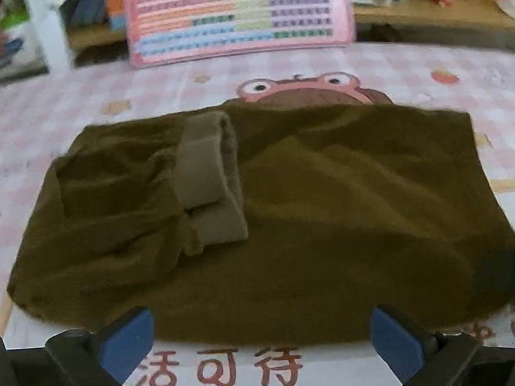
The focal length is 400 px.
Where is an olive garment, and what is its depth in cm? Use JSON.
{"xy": [317, 219], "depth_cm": 26.6}
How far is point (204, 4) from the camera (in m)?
0.493
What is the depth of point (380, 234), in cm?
25.4
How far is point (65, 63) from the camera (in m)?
0.559
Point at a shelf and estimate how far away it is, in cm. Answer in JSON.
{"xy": [425, 13], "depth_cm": 52.8}
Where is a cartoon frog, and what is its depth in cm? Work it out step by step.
Location: (300, 91)
Edge pixels: (236, 93), (364, 87)
Size in pixels = √((364 − 236)² + (93 − 87)²) = 128 px
Physical size ≈ 14.5 cm
Depth = focal length × physical size / size in pixels = 400 × 14.5 / 128 = 45.3 cm
